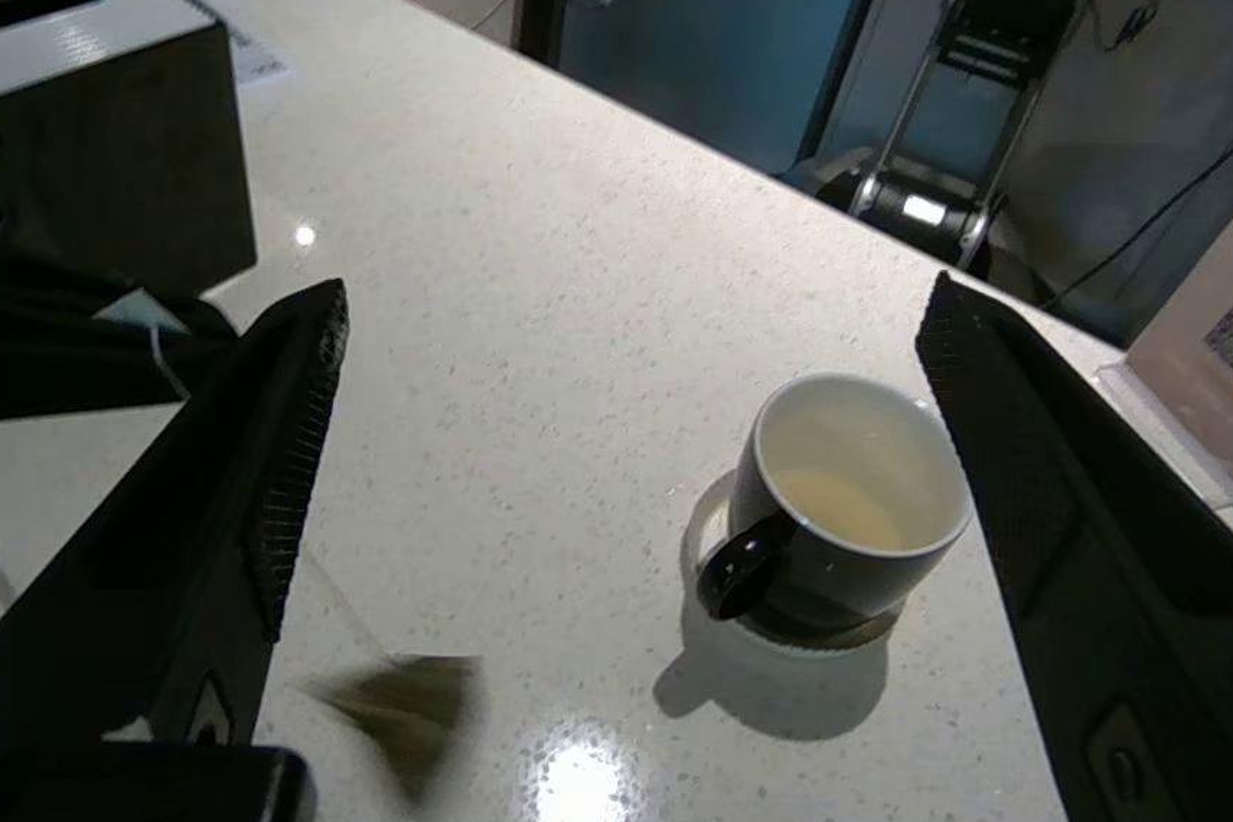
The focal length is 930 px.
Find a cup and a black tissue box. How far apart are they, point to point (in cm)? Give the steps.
Cup: pixel (850, 504), depth: about 39.3 cm
Black tissue box: pixel (56, 84), depth: about 38.1 cm
Difference in the image plane: about 37.6 cm
Depth difference = 39.3 - 38.1 = 1.2 cm
Straight-line distance = sqrt(difference in the image plane^2 + depth difference^2) = sqrt(37.6^2 + 1.2^2) = 37.6 cm
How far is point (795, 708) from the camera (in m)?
0.385
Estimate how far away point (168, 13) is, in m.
0.424
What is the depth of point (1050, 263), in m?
1.776
